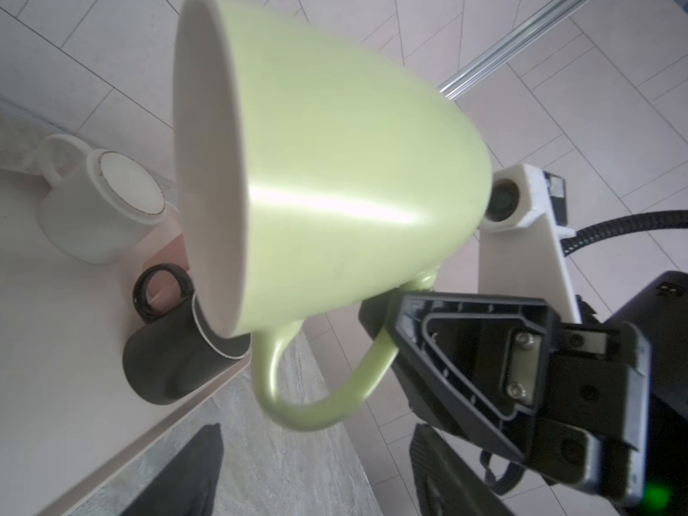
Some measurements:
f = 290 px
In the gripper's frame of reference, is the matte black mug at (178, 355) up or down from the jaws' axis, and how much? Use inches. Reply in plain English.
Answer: For the arm to point straight at the matte black mug at (178, 355), its up/down shift in the tool frame is 3.6in down.
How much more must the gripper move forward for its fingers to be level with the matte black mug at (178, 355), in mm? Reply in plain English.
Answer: The approach depth from the fingertips to the matte black mug at (178, 355) is about 135mm.
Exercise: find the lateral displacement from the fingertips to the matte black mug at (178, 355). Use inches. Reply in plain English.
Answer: In the left-right direction, the matte black mug at (178, 355) is displaced from the claw by 4.9in to the left.
